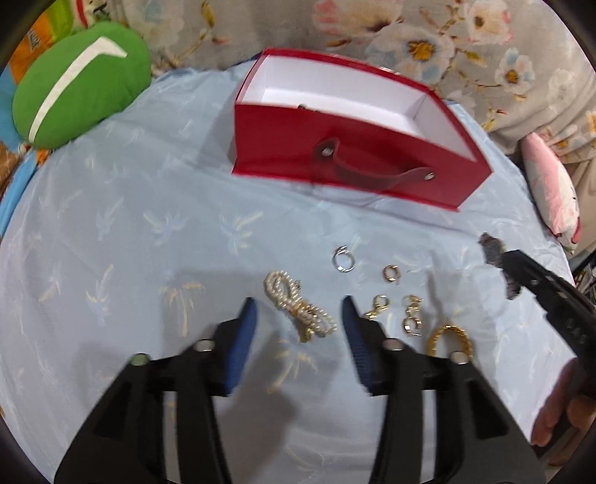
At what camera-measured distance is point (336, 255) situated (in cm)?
21.3

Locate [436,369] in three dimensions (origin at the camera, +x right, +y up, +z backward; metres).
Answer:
(0.051, -0.047, -0.064)

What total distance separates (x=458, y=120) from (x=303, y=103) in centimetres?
27.3

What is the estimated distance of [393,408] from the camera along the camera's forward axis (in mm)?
46

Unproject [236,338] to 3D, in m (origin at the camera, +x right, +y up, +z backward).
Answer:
(-0.024, -0.038, -0.082)

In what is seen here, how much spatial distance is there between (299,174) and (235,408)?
0.784ft

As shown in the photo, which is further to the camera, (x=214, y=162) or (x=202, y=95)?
(x=202, y=95)

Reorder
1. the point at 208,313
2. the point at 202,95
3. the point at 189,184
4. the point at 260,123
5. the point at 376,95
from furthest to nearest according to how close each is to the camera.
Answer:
the point at 376,95
the point at 202,95
the point at 189,184
the point at 260,123
the point at 208,313

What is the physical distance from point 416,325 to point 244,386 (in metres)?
0.160

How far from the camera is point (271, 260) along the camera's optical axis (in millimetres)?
200

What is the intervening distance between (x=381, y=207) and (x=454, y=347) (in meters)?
0.181

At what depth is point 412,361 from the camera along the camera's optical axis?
64mm

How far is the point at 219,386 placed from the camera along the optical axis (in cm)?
6.1

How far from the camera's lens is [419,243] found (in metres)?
0.239

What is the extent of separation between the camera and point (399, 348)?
0.236 feet

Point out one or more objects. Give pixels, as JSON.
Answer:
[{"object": "pink cushion", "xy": [551, 194]}, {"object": "pearl bracelet", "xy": [294, 309]}, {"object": "silver ring", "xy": [343, 258]}, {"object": "green cushion", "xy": [78, 82]}]

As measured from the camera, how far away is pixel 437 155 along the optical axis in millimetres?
208

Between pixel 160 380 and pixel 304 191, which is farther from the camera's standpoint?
pixel 304 191
